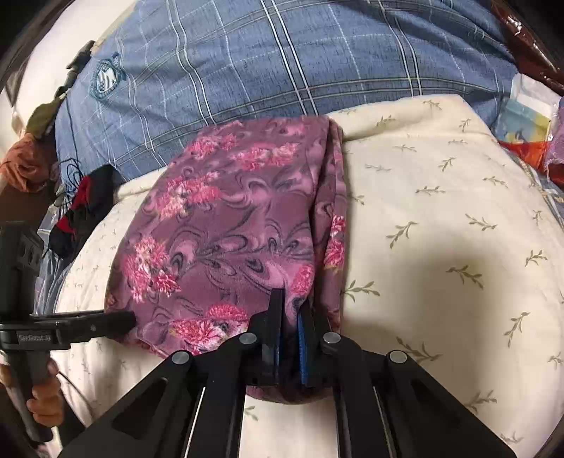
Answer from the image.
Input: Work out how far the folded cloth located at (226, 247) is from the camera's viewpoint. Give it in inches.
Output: 5.2
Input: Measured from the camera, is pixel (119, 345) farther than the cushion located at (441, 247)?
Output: Yes
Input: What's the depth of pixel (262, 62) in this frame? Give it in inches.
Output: 8.4
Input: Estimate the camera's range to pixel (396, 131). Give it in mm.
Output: 204
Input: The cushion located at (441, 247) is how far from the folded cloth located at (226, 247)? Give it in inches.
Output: 5.4
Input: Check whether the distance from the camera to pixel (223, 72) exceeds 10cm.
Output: Yes
